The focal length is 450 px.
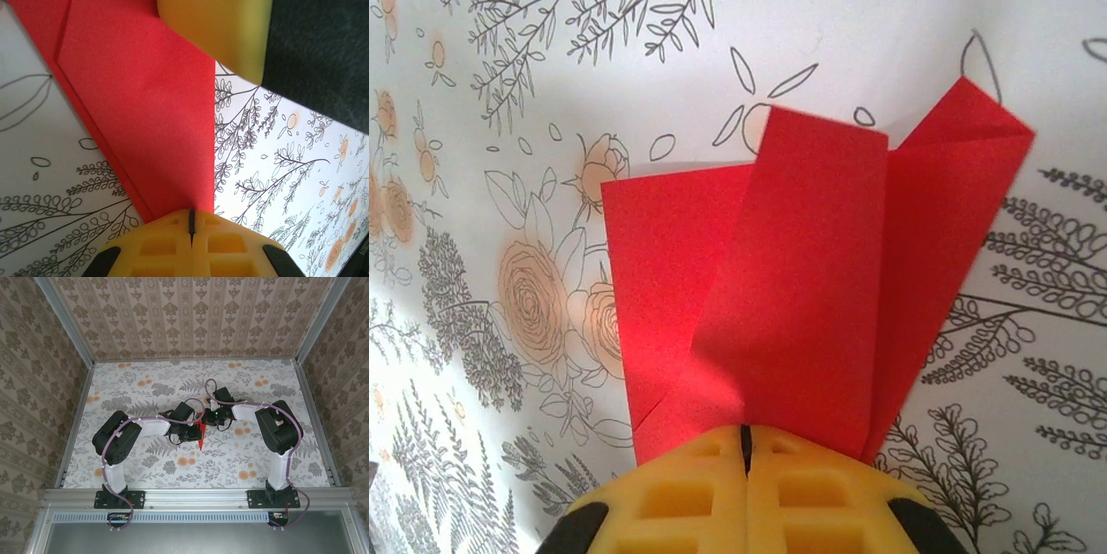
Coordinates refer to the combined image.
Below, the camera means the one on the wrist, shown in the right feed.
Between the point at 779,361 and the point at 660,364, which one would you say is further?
the point at 660,364

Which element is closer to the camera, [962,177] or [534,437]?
[962,177]

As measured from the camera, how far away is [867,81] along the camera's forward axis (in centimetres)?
6.8

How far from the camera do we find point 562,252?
0.12 meters

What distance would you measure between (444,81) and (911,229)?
16.0cm

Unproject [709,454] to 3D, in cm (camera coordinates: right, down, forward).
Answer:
(-0.6, 3.1, 7.9)

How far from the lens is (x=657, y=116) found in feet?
0.31

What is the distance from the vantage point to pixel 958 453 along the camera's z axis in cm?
7.0

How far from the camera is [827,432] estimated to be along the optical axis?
0.08 metres

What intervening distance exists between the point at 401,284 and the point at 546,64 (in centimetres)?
15.6

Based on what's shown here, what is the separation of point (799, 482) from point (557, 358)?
0.09 meters

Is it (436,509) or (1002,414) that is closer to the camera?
(1002,414)

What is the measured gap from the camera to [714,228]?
8.8 cm

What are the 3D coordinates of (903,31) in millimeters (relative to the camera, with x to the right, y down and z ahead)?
(23, -35, 64)

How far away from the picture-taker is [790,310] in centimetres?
7.9

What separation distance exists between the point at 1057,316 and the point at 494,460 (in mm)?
198

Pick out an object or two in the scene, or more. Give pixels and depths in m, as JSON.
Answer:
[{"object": "paper", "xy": [818, 289], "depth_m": 0.076}]

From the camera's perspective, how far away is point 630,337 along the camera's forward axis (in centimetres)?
10.9
